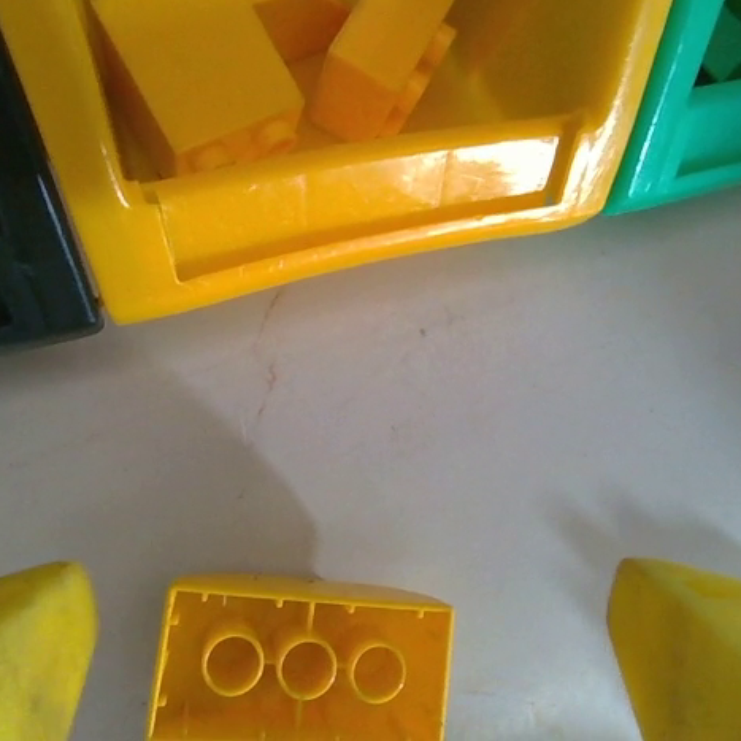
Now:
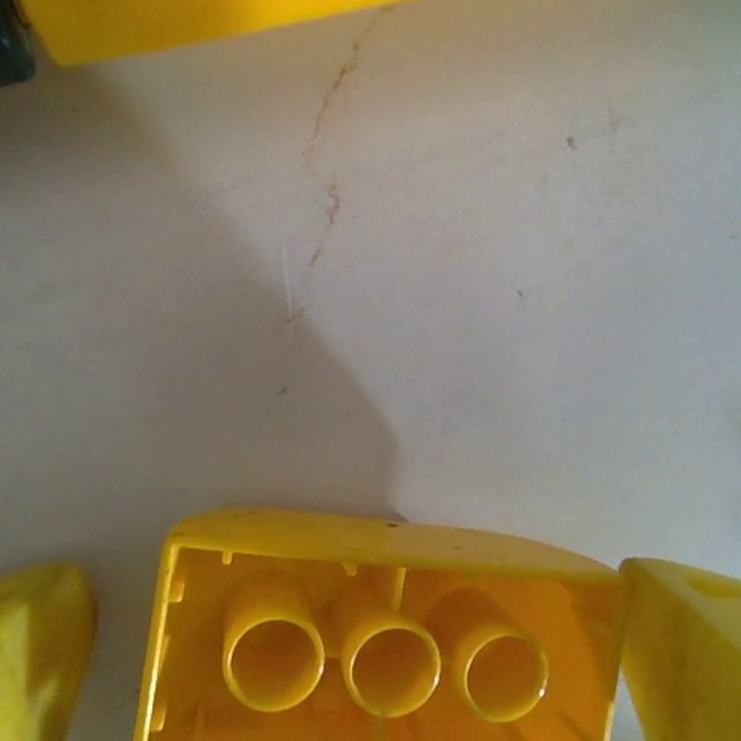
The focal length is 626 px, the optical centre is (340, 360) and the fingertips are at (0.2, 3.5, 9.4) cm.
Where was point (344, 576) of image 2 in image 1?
[275, 609]
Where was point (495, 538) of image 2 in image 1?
[379, 587]
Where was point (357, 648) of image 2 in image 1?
[284, 654]
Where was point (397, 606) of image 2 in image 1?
[310, 628]
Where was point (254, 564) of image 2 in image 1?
[222, 602]
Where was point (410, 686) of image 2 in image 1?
[318, 681]
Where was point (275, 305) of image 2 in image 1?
[234, 441]
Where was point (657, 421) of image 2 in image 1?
[491, 507]
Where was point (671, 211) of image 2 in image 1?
[491, 371]
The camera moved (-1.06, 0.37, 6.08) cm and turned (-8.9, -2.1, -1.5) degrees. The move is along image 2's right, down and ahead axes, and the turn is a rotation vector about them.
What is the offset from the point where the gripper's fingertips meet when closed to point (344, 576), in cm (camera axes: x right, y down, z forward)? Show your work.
Match in image 1: (275, 609)
Lens distortion: small
Corrected for the turn = (275, 609) rotated by (8.9, 2.1, 1.5) degrees = (296, 500)
Disparity in y = 500 - 576 = -76 px
Pixels from centre = 500 - 360 = 140 px
Depth = (focal length × move down - pixels from centre × move ahead) / disparity = (626 × 0.37 - 140 × 6.08) / (-76) = (231.62 - 851.2) / (-76) = -619.58 / (-76) = 8.2 cm
Right of the camera = (x - centre x) × depth / focal length = (344 - 340) × 8.2 / 626 = 0.1 cm
Down from the camera = (y - centre y) × depth / focal length = (576 - 360) × 8.2 / 626 = 2.8 cm
From the fingertips = (right, down, depth) - fingertips = (0.1, 2.8, 8.2) - (0.2, 3.5, 9.4) = (-0.1, -0.7, -1.2) cm
Would the fingertips close on that exact spot? maybe
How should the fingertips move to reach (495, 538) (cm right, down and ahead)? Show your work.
Match in image 1: (379, 587)
Lens distortion: small
Corrected for the turn = (379, 587) rotated by (8.9, 2.1, 1.5) degrees = (396, 484)
Disparity in x = 396 - 495 = -99 px
Pixels from centre = 396 - 340 = 56 px
Depth = (focal length × move right - pixels from centre × move ahead) / disparity = (626 × (-1.06) - 56 × 6.08) / (-99) = (-663.56 - 340.48) / (-99) = -1004.04 / (-99) = 10.1 cm
Right of the camera = (x - centre x) × depth / focal length = (495 - 340) × 10.1 / 626 = 2.5 cm
Down from the camera = (y - centre y) × depth / focal length = (538 - 360) × 10.1 / 626 = 2.9 cm
From the fingertips = (right, down, depth) - fingertips = (2.5, 2.9, 10.1) - (0.2, 3.5, 9.4) = (2.3, -0.6, 0.7) cm
Would the fingertips close on that exact spot? maybe
